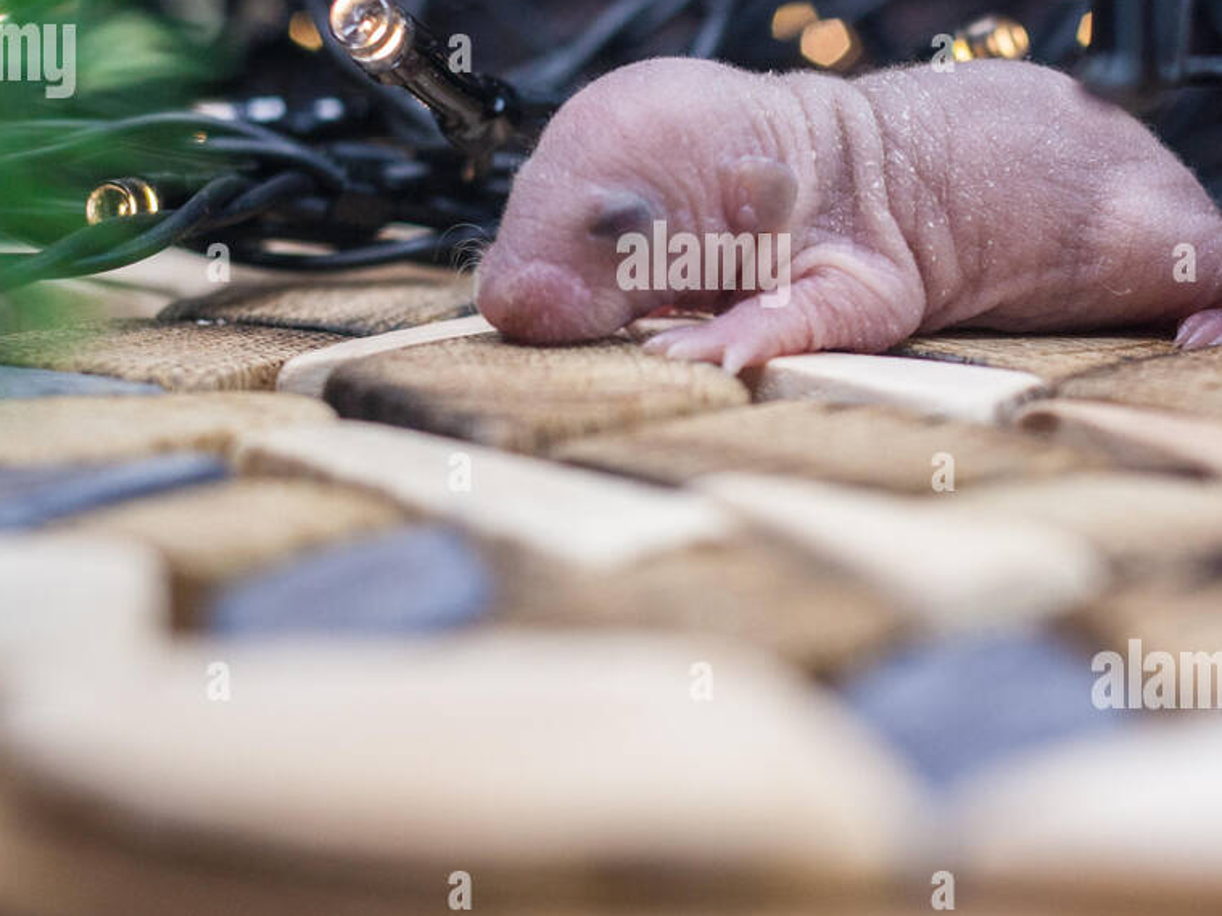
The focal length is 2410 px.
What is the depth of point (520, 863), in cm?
9.8
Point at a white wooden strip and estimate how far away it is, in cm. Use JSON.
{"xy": [496, 491], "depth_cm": 12.7}
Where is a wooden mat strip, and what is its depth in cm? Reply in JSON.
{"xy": [527, 390], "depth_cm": 15.0}
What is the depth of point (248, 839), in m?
0.10
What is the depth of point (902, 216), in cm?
19.8
